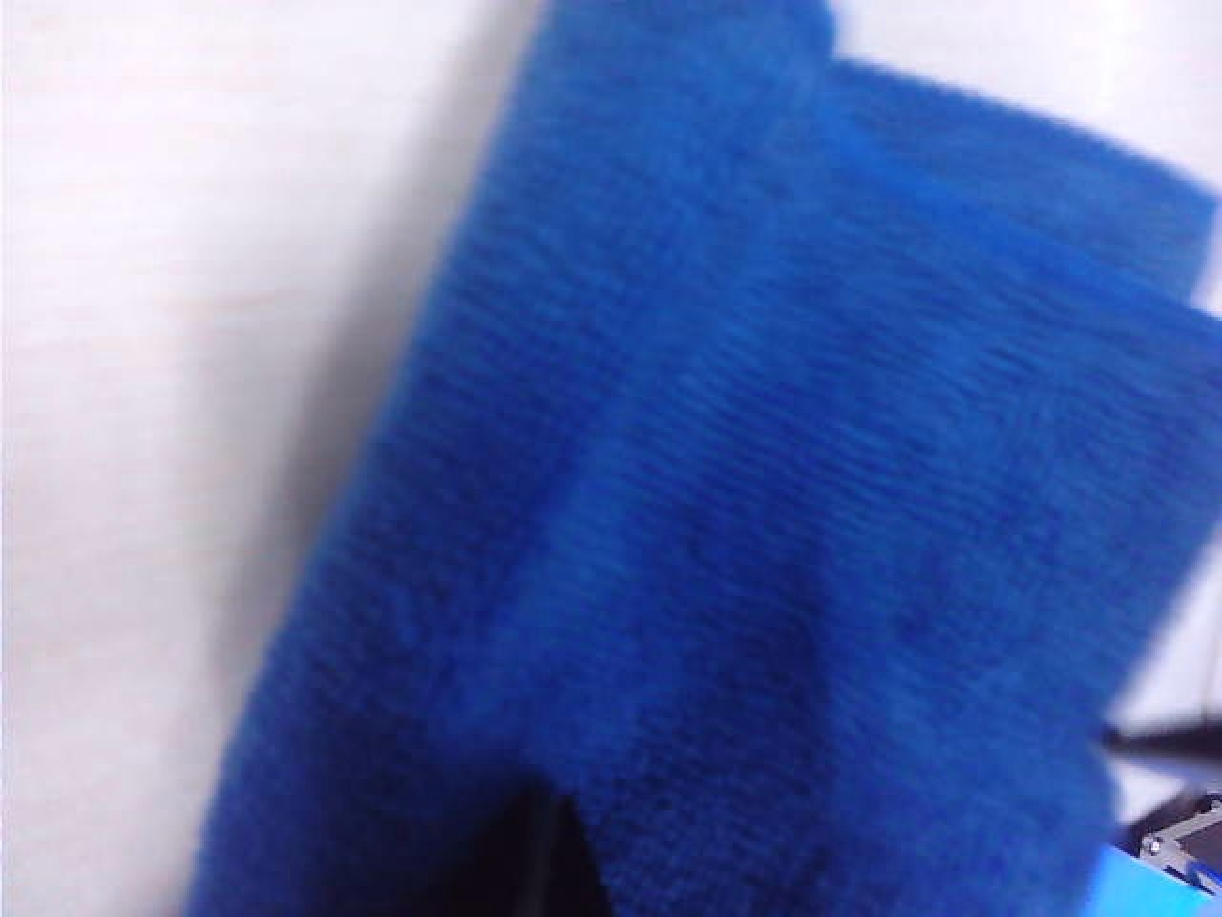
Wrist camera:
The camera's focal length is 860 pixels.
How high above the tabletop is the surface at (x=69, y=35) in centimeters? 0.0 cm
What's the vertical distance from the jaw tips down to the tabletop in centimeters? 2.6 cm
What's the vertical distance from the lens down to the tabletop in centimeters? 10.2 cm
